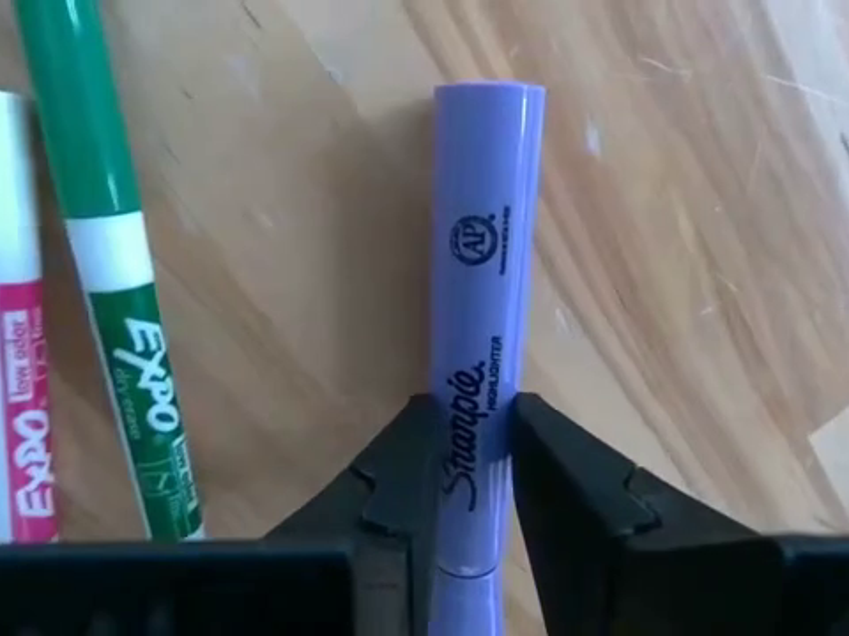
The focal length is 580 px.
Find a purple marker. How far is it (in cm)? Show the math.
Location: (481, 265)
Opposite edges: (431, 358), (523, 360)
Apparent size = sqrt((523 - 431)**2 + (360 - 358)**2) = 92 px
Actual size ~ 1.5 cm
Depth = focal length * actual size / apparent size = 580 * 1.5 / 92 = 9.5 cm
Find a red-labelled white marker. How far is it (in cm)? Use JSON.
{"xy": [2, 327], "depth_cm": 8.4}
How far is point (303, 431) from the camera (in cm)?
10.8
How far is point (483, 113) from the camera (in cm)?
8.2
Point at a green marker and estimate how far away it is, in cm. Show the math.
Location: (110, 248)
Opposite edges: (81, 275), (151, 259)
Apparent size = sqrt((151 - 81)**2 + (275 - 259)**2) = 72 px
Actual size ~ 1.0 cm
Depth = focal length * actual size / apparent size = 580 * 1.0 / 72 = 8.1 cm
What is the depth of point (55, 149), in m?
0.079
